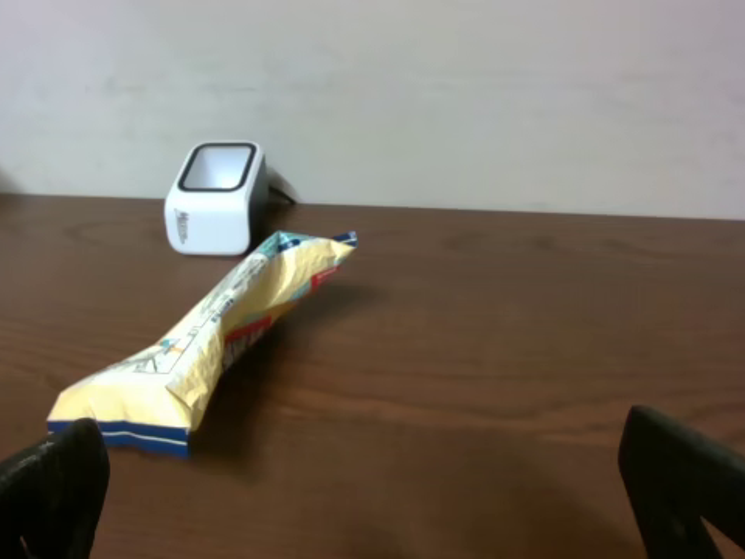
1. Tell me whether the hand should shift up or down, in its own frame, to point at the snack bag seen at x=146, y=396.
down
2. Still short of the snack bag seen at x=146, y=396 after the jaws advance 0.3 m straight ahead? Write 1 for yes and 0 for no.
0
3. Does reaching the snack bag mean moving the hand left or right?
left
